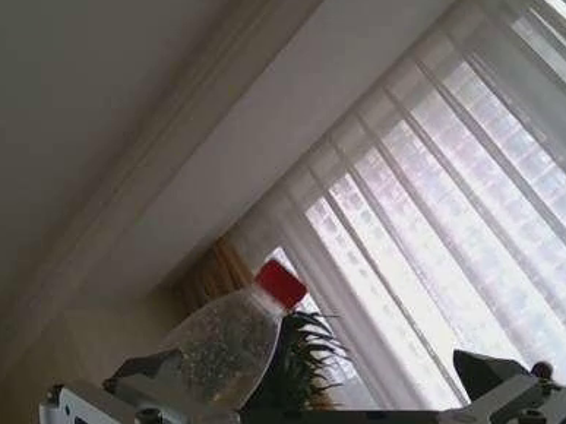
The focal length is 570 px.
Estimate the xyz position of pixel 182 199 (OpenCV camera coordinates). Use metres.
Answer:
(-0.443, -0.054, 2.537)

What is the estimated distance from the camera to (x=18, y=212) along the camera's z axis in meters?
2.427

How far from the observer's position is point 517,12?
94.72 inches

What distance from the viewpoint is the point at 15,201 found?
2.355 m

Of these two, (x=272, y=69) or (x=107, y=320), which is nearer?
(x=272, y=69)

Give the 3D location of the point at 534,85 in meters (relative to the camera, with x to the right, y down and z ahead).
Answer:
(1.034, -0.520, 2.344)

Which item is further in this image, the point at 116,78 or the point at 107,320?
the point at 107,320

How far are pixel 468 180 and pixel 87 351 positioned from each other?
1.931 meters

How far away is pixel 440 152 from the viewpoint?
2.563 m

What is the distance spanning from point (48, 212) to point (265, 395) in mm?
1260

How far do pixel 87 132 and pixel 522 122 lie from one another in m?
1.763

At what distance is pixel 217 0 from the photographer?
205.8cm

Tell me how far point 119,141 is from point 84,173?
0.215 m

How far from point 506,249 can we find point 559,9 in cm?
99.7

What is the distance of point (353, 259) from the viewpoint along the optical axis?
9.206 feet

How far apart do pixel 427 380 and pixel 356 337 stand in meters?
0.407

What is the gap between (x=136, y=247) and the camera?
8.782 ft

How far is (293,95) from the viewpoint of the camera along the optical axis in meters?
2.333

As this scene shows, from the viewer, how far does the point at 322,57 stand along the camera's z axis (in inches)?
87.67

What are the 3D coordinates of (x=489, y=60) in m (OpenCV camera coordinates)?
(0.889, -0.652, 2.464)
